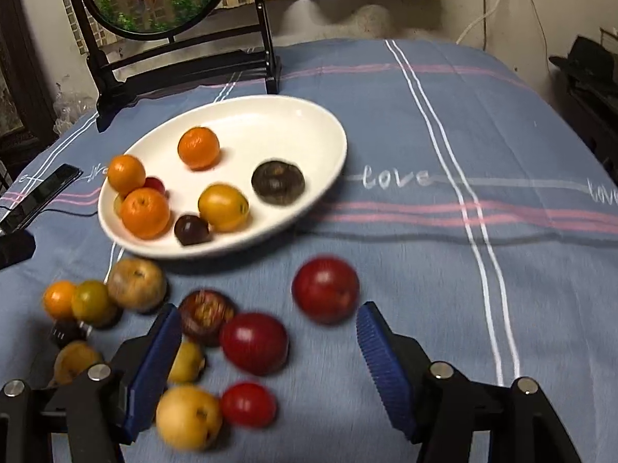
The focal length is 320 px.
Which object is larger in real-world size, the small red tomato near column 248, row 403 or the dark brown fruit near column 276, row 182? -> dark brown fruit
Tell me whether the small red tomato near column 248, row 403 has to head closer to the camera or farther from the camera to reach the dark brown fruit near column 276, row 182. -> farther
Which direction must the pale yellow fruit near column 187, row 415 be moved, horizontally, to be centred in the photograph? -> right
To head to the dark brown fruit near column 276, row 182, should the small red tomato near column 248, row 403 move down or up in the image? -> up
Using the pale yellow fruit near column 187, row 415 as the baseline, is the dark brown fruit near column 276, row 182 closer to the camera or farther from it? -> farther
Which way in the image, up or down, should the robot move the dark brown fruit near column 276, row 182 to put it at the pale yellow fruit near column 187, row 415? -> down
